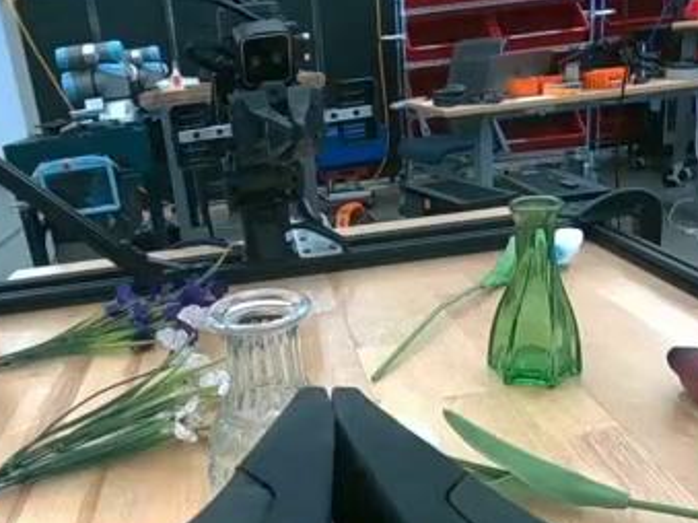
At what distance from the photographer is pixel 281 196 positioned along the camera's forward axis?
74.2cm

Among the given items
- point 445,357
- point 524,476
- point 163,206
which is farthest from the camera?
point 163,206

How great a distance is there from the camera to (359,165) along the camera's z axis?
396.0cm

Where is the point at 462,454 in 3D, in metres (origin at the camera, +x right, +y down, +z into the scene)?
(0.068, 0.119, 0.413)

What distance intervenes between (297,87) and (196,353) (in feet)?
0.798

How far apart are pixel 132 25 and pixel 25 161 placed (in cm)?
212.4

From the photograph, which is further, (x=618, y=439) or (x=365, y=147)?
(x=365, y=147)

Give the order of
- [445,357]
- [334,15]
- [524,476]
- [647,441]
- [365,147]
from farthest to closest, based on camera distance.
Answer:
1. [334,15]
2. [365,147]
3. [445,357]
4. [647,441]
5. [524,476]

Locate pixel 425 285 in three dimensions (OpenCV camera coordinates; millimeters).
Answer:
(76, 25, 706)

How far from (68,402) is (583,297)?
467 millimetres

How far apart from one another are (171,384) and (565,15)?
4602 mm

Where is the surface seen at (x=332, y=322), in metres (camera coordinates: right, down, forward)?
(-0.018, 0.058, 0.628)

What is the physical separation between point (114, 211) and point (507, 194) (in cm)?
153.2

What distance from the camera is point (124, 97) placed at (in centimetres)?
270.4

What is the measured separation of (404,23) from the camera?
4355mm

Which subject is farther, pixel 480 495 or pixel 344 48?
pixel 344 48

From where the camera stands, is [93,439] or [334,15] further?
[334,15]

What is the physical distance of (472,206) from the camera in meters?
2.341

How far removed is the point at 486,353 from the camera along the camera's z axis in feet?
1.785

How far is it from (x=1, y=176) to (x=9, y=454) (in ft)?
1.161

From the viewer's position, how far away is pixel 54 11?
14.189ft

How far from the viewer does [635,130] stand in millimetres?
4740

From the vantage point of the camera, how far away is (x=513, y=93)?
3358 mm
